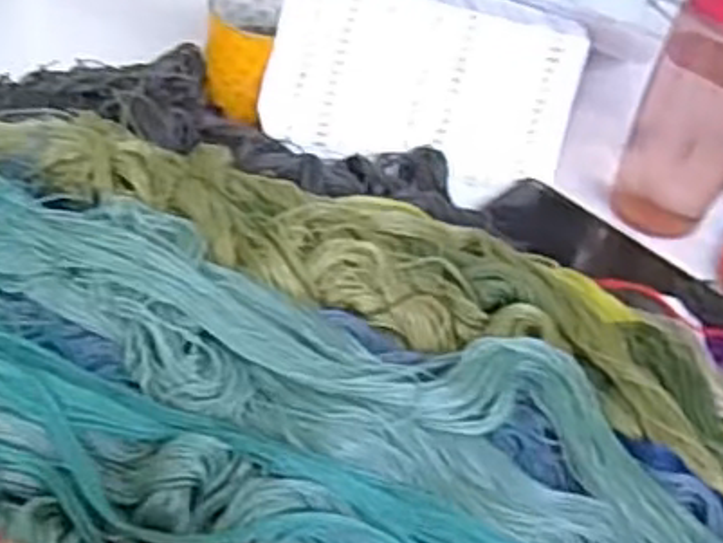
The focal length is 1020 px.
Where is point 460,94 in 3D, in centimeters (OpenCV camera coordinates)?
(6.7, -12.0, 68.8)

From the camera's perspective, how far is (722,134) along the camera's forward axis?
64.3 centimetres

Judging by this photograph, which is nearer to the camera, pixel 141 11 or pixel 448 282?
pixel 448 282

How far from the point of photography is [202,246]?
472 mm

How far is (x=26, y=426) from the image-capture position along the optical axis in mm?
410

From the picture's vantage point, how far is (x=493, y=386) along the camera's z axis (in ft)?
1.481

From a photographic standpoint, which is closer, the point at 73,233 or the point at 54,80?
the point at 73,233

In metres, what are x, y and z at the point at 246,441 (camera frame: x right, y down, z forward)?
(-0.047, 0.068, 0.417)

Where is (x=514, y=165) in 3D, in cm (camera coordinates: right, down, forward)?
(10.4, -7.4, 70.4)

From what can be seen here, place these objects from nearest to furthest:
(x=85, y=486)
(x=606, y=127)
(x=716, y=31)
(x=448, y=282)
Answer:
(x=85, y=486) → (x=448, y=282) → (x=716, y=31) → (x=606, y=127)

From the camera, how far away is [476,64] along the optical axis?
68.3cm

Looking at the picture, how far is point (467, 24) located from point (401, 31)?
45 mm

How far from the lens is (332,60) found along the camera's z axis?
26.29 inches

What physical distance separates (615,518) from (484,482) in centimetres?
5.4

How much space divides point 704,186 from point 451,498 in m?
0.338

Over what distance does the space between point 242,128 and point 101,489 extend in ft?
1.024

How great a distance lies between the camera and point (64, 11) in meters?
0.791

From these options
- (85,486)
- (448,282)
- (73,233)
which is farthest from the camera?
(448,282)

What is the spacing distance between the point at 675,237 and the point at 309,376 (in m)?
0.362

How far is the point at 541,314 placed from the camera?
0.502 metres

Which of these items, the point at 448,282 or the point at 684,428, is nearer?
the point at 684,428

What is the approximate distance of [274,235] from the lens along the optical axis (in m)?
0.490

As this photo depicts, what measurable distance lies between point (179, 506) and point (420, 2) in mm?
404
